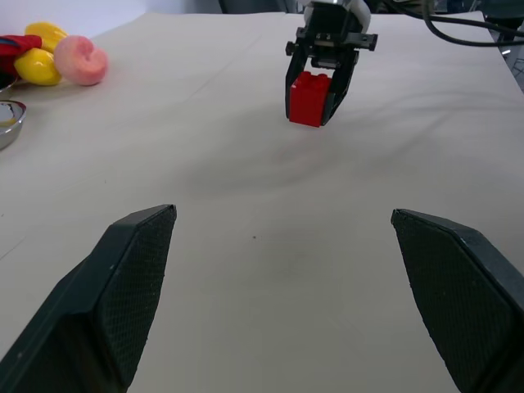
open gripper how much for the red block at 309,88? Measure in millimetres. Answer in JSON.
=> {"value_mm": 34}
Give the depth of the steel bowl at 11,110 relative to the camera. Measure in millimetres. Answer in JSON.
=> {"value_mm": 433}
What is the true length of the red block at 309,88, not its size in pixels? Measure in millimetres. Answer in JSON.
=> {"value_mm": 47}
